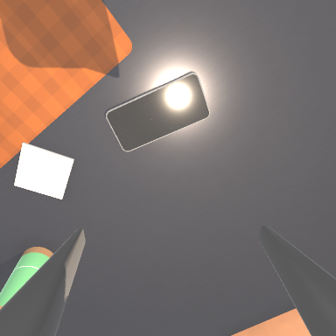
Prompt: Which object, the spot at pixel (331, 259) or the tile near (43, 171), has more distance to the camera?
Options: the spot at pixel (331, 259) | the tile near (43, 171)
Response: the spot at pixel (331, 259)

Prompt: The spot at pixel (247, 217) vs the spot at pixel (29, 43): is the first one farther from the camera?
Options: Yes | No
Response: Yes

Prompt: How far apart, point to point, are the spot at pixel (247, 217) and the tile near (43, 171)?
Options: 15.2 inches | 7.0 inches | 3.3 inches | 1.5 inches
Response: 15.2 inches

Prompt: Find the distance between the phone near (159, 112) and the camera.
Options: 14.5 inches | 6.9 inches | 30.6 inches | 3.3 inches
Response: 14.5 inches

Prompt: Does the spot at pixel (82, 87) or the spot at pixel (306, 196) sit farther from the camera?
Options: the spot at pixel (82, 87) | the spot at pixel (306, 196)
Response: the spot at pixel (306, 196)

Prompt: Work out how far the spot at pixel (316, 35) is from the camera's viewpoint.
Options: 14.0 inches | 6.7 inches | 20.2 inches | 9.7 inches
Response: 14.0 inches

